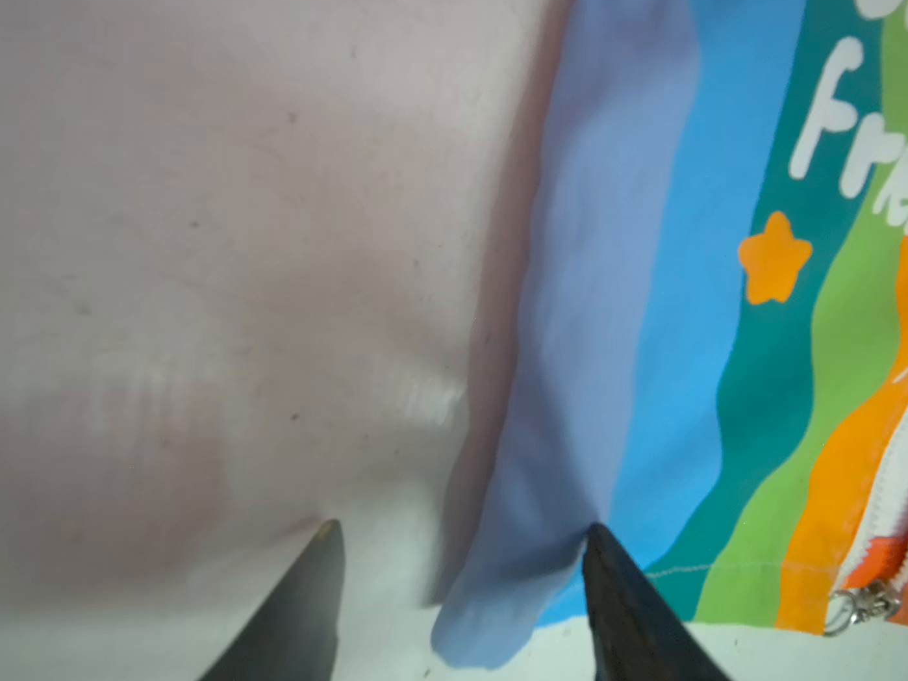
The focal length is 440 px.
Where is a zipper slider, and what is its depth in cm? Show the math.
Position in the image: (865, 603)
Edge pixels: (829, 615), (898, 593)
Apparent span = √((898 - 829)² + (615 - 593)²) = 72 px
Actual span ≈ 3.0 cm
Distance = focal length × actual span / apparent span = 440 × 3.0 / 72 = 18.3 cm
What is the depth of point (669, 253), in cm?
10.1
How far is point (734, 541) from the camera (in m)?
0.137
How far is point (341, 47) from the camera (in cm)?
8.2
